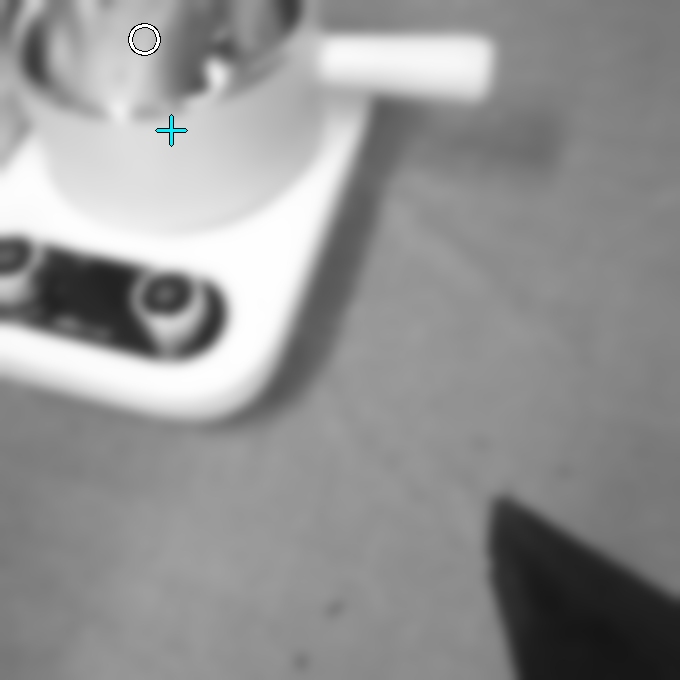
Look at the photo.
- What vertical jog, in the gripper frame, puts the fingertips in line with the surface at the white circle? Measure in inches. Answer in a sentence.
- In the gripper's own frame, the surface at the white circle's up/down displacement from the approach line is 1.4 inches up.
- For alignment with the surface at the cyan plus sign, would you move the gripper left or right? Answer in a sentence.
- Horizontally, the surface at the cyan plus sign is offset from the gripper to the left.
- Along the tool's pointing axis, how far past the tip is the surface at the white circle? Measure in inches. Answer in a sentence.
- The fingertips would come level with the surface at the white circle after a forward move of 13.6 inches.
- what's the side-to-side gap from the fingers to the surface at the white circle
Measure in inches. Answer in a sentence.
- The left/right displacement of the surface at the white circle relative to the tool tip is 1.2 inches left.
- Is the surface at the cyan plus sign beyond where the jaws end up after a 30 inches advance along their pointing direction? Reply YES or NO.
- NO
